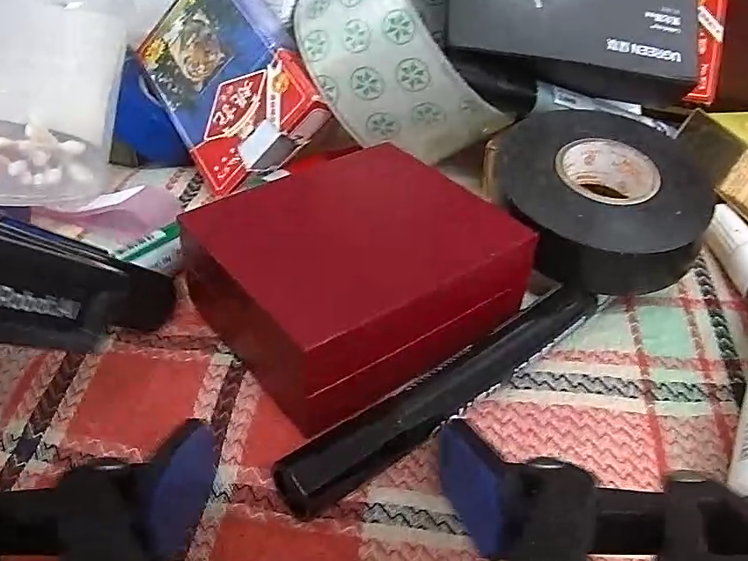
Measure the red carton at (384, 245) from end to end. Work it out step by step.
Physical size ~ 8.5 cm
Edges: (225, 341), (472, 193)
Size in the image = sqrt((472 - 225)**2 + (341 - 193)**2) = 288 px
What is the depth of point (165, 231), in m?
0.226
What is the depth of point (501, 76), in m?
0.234
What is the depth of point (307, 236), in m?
0.180
